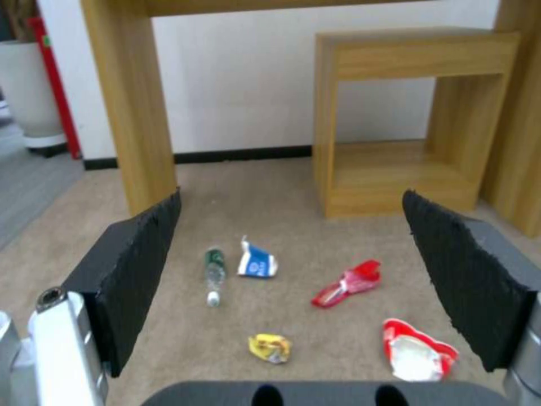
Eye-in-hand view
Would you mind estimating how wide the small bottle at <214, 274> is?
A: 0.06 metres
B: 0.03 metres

A

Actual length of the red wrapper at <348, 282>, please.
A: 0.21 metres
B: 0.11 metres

A

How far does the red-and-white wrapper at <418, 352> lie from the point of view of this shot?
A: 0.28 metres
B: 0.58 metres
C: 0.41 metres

B

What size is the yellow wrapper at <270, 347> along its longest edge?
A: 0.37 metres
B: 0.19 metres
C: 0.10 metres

C

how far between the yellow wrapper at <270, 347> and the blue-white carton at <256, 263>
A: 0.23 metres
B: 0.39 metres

A

